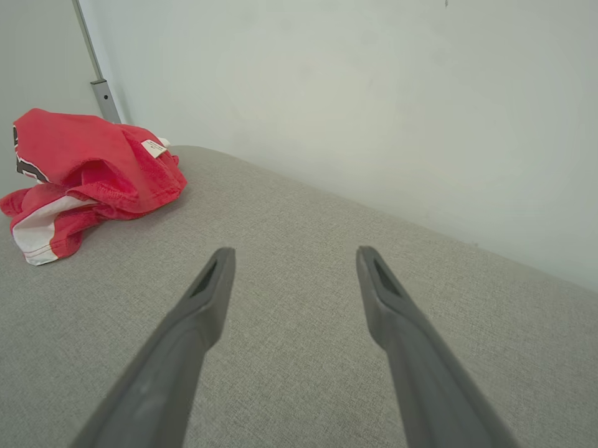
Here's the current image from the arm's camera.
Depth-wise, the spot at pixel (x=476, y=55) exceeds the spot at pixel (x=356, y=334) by 12.1 centimeters.
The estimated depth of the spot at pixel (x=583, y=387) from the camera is 21.9 centimeters.
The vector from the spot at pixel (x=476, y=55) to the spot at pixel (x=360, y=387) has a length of 40.6 centimeters.
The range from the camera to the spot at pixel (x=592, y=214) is 37.9 centimeters.
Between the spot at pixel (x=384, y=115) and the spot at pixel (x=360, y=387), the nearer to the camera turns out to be the spot at pixel (x=360, y=387).
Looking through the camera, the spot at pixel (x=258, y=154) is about 68.4 centimeters away.
